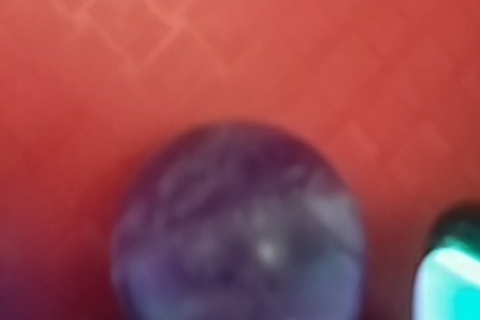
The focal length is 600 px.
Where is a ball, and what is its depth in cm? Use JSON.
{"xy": [237, 244], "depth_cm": 5.1}
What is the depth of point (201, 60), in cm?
7.4
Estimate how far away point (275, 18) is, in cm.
7.6
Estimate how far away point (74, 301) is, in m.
0.070
